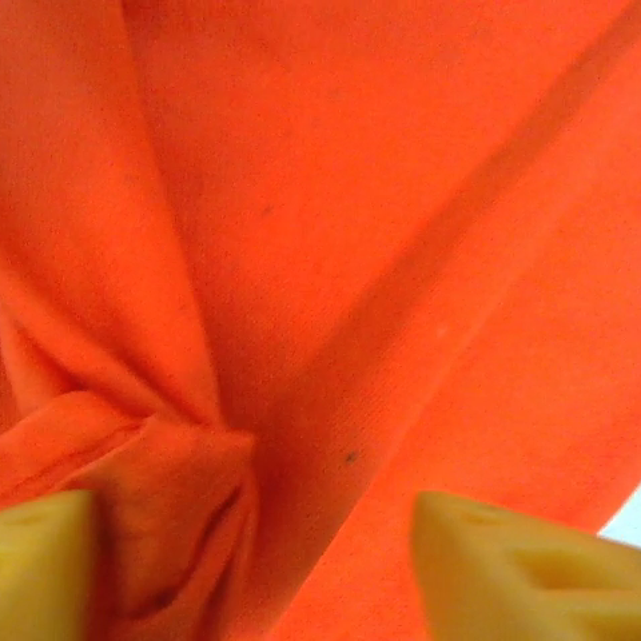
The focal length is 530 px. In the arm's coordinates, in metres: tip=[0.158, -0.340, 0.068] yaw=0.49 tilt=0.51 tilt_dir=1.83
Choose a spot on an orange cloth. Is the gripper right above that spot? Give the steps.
Orange cloth: pixel (31, 194)
Going straight down, the gripper lands at: (250, 511)
Gap right in the image ≈ -0.041 m
Gap up in the image ≈ 0.059 m
Image right, in the arm's axes = (cos(yaw), sin(yaw)) = (cos(0.49), sin(0.49)) = (0.882, 0.471)
Image up, in the arm's axes = (-sin(yaw), cos(yaw)) = (-0.471, 0.882)
Move = gap right × image right + gap up × image up = -0.041 × (0.882, 0.471) + 0.059 × (-0.471, 0.882) = (-0.064, 0.033) m
Goal = tip + move = (0.158, -0.340) + (-0.064, 0.033) = (0.094, -0.307) m
Distance to move = √((-0.064)² + 0.033²) = 0.072 m
Lined up (within 0.02 m)? 0.072 ≥ 0.02, so no
